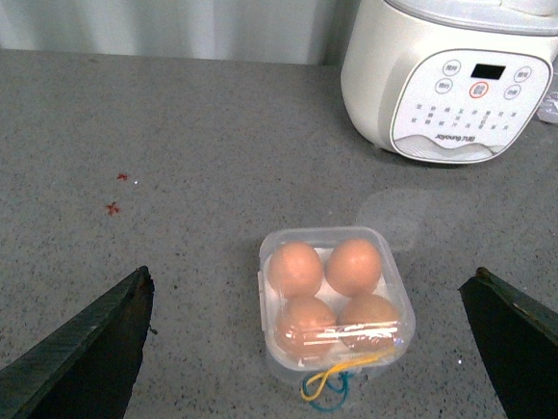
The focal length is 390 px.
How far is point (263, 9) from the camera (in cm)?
58.2
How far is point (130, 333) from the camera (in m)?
0.075
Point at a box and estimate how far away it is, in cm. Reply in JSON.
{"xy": [304, 346], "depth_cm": 24.7}
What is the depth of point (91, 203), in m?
0.407
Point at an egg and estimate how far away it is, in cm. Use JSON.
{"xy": [355, 262], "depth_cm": 29.4}
